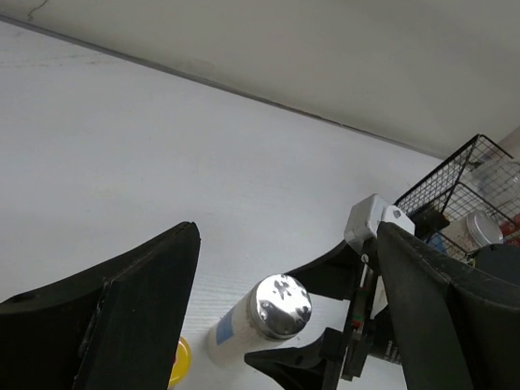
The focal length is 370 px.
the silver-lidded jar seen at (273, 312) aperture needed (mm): 51
